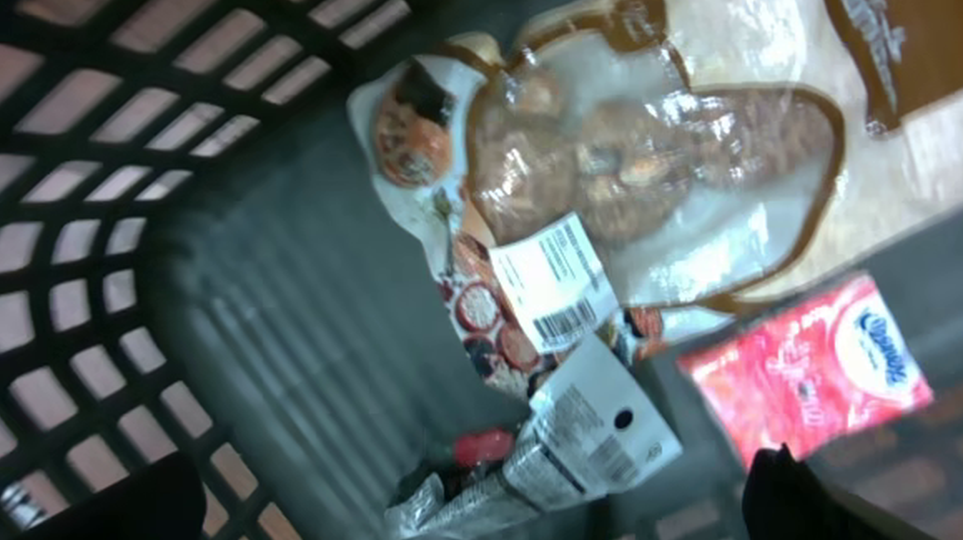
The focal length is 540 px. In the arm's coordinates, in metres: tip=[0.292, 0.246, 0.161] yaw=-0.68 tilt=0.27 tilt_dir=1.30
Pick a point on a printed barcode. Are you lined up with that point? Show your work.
Printed barcode: pixel (611, 462)
Going straight down, the gripper lands at: (508, 310)
Gap right in the image ≈ 0.046 m
Gap up in the image ≈ -0.070 m
Image right, in the arm's axes = (cos(yaw), sin(yaw)) = (cos(-0.68), sin(-0.68)) = (0.778, -0.629)
Image up, in the arm's axes = (-sin(yaw), cos(yaw)) = (0.629, 0.778)
Move = gap right × image right + gap up × image up = 0.046 × (0.778, -0.629) + (-0.070) × (0.629, 0.778) = (-0.008, -0.083) m
Target = tip + move = (0.292, 0.246) + (-0.008, -0.083) = (0.284, 0.163) m
Distance to move = √((-0.008)² + (-0.083)²) = 0.083 m
Lined up (within 0.02 m)? 0.083 ≥ 0.02, so no
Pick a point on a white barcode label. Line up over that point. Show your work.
White barcode label: pixel (548, 268)
Going straight down, the gripper lands at: (508, 310)
Gap right in the image ≈ 0.015 m
Gap up in the image ≈ 0.017 m
Image right, in the arm's axes = (cos(yaw), sin(yaw)) = (cos(-0.68), sin(-0.68)) = (0.778, -0.629)
Image up, in the arm's axes = (-sin(yaw), cos(yaw)) = (0.629, 0.778)
Move = gap right × image right + gap up × image up = 0.015 × (0.778, -0.629) + 0.017 × (0.629, 0.778) = (0.022, 0.004) m
Target = tip + move = (0.292, 0.246) + (0.022, 0.004) = (0.314, 0.250) m
Distance to move = √(0.022² + 0.004²) = 0.022 m
Already lined up (within 0.02 m)? 0.022 ≥ 0.02, so no
